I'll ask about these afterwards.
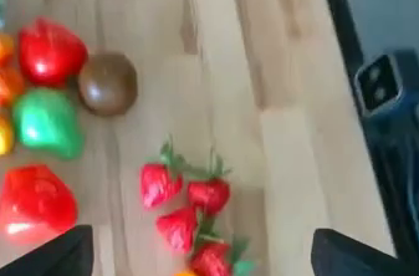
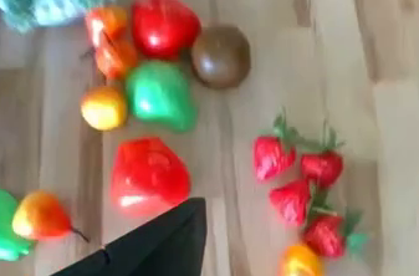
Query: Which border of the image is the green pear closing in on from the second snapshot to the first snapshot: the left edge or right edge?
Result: Left edge.
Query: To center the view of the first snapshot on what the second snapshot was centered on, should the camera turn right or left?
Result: Left.
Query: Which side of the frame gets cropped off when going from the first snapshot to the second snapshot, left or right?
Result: Right.
